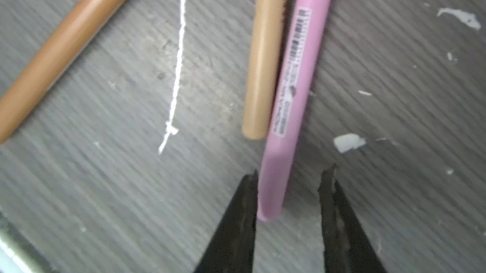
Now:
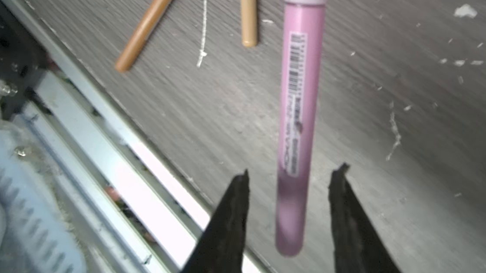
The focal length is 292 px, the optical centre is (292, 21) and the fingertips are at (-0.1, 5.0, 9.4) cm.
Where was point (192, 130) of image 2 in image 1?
[142, 263]
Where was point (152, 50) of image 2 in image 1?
[64, 106]
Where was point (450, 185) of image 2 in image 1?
out of view
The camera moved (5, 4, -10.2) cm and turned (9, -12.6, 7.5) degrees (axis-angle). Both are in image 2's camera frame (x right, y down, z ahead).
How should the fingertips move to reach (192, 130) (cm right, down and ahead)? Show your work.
Same point in image 1: (142, 263)
Lens distortion: small
Corrected for the turn = (142, 263) rotated by (-9, 12.6, -7.5) degrees = (236, 344)
Disparity in y = 344 - 130 = 214 px
Pixels from centre = 344 - 21 = 323 px
Depth = (focal length * move down - pixels from centre * move ahead) / disparity = (292 * 4 - 323 * (-10.2)) / 214 = (1168 - (-3294.6)) / 214 = 4462.6 / 214 = 20.9 cm
Right of the camera ~ -7.0 cm
Down from the camera ~ 7.2 cm
From the fingertips = (right, down, depth) - fingertips = (-7.0, 7.2, 20.9) - (-0.1, 5.0, 9.4) = (-6.9, 2.2, 11.5) cm
Between the fingers? no
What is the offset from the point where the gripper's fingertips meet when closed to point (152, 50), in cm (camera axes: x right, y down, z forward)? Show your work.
Same point in image 1: (64, 106)
Lens distortion: small
Corrected for the turn = (64, 106) rotated by (-9, 12.6, -7.5) degrees = (157, 167)
Disparity in y = 167 - 50 = 117 px
Pixels from centre = 167 - 21 = 146 px
Depth = (focal length * move down - pixels from centre * move ahead) / disparity = (292 * 4 - 146 * (-10.2)) / 117 = (1168 - (-1489.2)) / 117 = 2657.2 / 117 = 22.7 cm
Right of the camera ~ -10.8 cm
Down from the camera ~ 2.0 cm
From the fingertips = (right, down, depth) - fingertips = (-10.8, 2.0, 22.7) - (-0.1, 5.0, 9.4) = (-10.7, -3.0, 13.3) cm
Between the fingers? no
